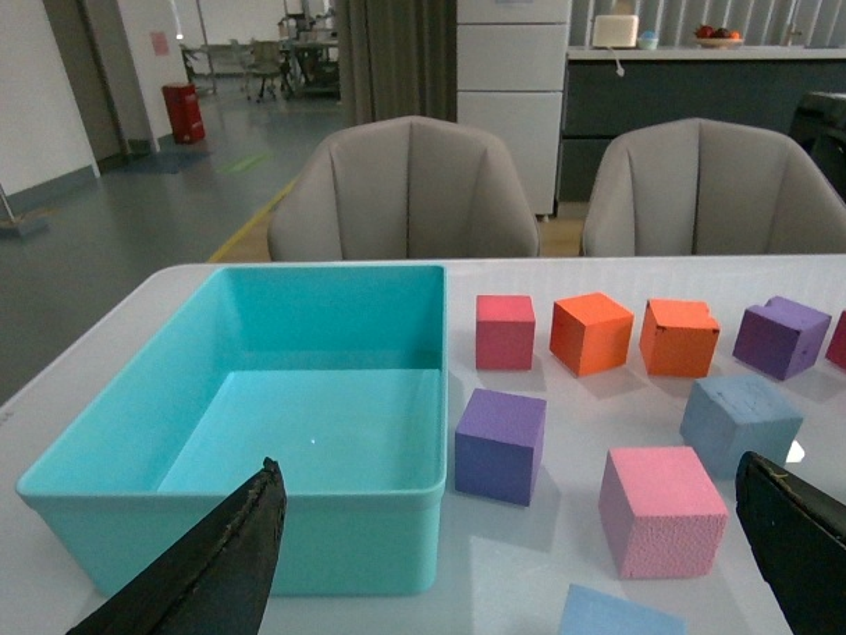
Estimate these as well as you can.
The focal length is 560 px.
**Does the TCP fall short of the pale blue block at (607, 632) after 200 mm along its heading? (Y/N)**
N

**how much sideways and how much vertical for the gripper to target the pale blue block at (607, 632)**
right 71 mm / down 189 mm

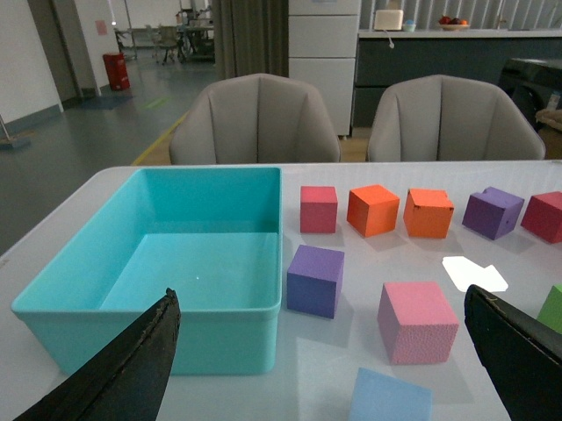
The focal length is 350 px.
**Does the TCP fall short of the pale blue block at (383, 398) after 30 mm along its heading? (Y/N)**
Y

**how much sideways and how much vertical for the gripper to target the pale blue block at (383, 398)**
right 71 mm / down 190 mm

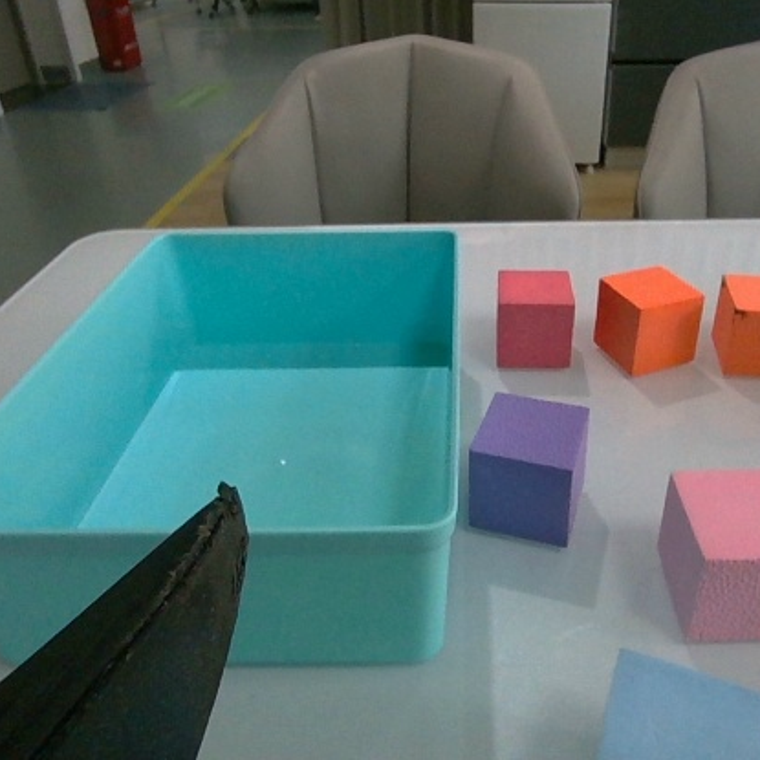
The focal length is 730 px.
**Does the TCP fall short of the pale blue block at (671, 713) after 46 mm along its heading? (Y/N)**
Y

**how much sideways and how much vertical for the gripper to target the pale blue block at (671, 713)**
right 71 mm / down 190 mm

